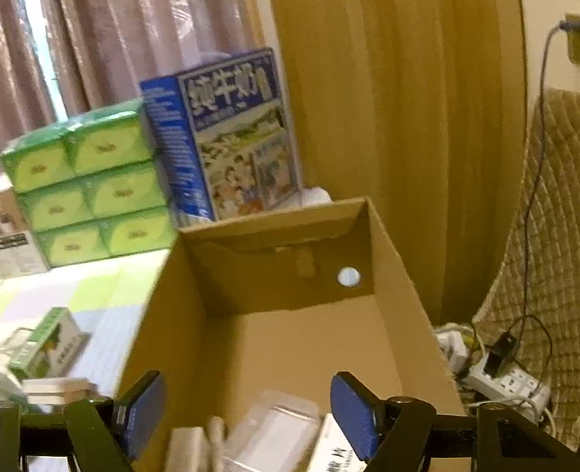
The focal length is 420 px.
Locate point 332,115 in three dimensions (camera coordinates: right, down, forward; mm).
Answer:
(78, -216, 741)

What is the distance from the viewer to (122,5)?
4.209 ft

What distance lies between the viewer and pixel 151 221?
65.8 centimetres

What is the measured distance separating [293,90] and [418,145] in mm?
261

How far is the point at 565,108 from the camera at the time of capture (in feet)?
1.906

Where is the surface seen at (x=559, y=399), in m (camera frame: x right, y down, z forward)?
(0.486, 0.268, 0.598)

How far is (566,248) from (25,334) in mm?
851

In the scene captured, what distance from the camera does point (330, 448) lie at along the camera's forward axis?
0.301 m

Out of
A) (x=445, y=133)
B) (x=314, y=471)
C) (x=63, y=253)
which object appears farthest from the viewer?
(x=445, y=133)

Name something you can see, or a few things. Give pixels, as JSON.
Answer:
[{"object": "clear plastic case", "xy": [272, 439]}]

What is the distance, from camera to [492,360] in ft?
2.103

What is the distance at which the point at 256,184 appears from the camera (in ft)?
2.329

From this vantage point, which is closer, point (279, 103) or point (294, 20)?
point (294, 20)

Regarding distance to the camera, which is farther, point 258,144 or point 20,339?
point 258,144

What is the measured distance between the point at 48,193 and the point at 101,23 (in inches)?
40.61

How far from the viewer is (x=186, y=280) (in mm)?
443

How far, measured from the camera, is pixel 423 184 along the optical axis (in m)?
0.825

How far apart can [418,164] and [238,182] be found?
363mm
